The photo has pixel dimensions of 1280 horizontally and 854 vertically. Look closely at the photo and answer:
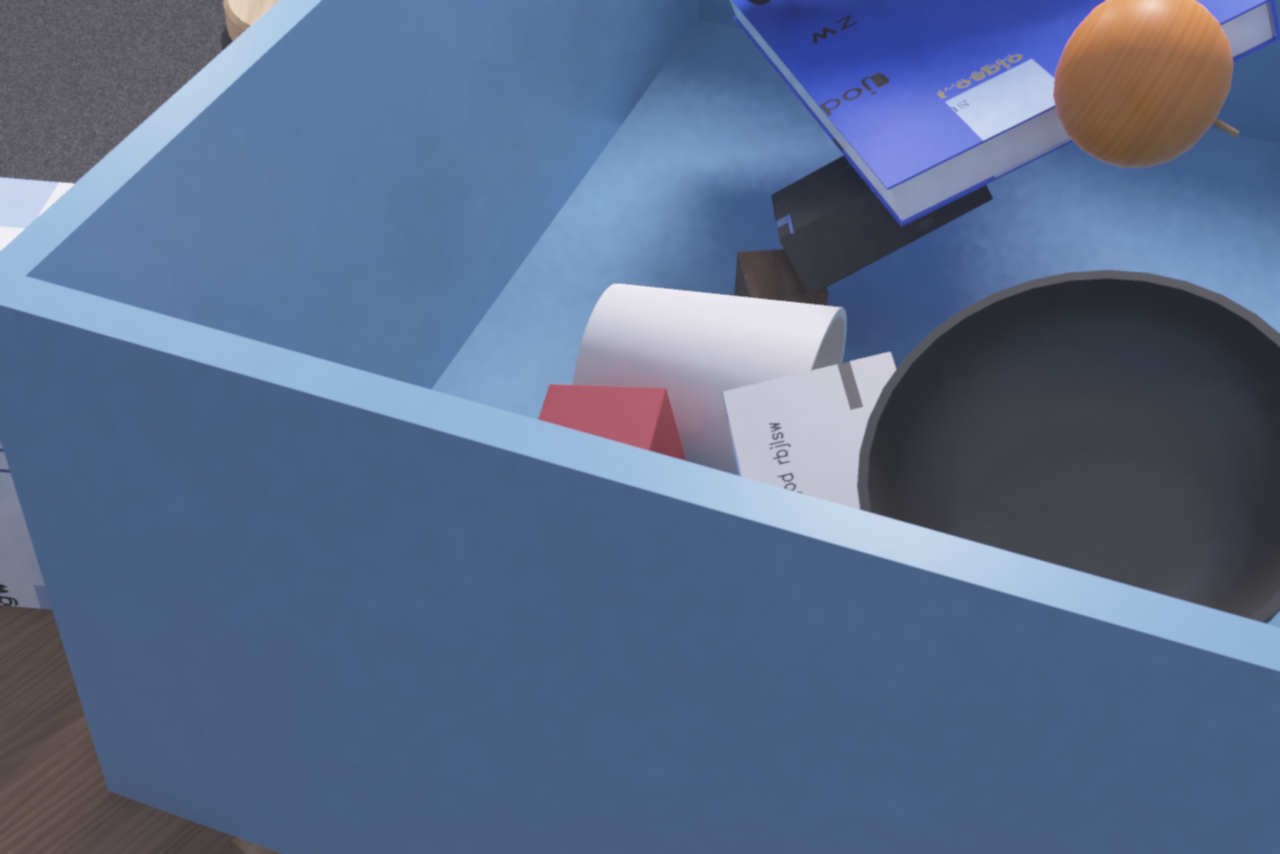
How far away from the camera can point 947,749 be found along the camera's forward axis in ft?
1.366

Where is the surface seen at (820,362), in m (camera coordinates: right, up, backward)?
(0.076, 0.027, -0.711)

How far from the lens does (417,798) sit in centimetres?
52.0

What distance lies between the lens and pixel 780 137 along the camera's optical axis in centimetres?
90.5

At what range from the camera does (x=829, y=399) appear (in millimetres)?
585

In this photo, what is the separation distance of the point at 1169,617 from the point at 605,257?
1.593 feet

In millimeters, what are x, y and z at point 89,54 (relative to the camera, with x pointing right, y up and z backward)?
(-894, 605, -2755)

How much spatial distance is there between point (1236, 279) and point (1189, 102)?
0.260 m

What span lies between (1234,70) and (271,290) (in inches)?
22.10

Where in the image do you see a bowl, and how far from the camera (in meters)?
[1095,435], 0.503 meters

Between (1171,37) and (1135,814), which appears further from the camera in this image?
(1171,37)

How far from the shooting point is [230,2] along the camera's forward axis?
28.33 inches

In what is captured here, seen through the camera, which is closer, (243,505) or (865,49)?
(243,505)

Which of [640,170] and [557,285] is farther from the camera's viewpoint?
[640,170]

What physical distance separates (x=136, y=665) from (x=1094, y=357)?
309 mm

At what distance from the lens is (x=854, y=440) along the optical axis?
22.47 inches

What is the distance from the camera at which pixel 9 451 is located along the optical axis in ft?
1.576

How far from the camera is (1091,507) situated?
0.491m
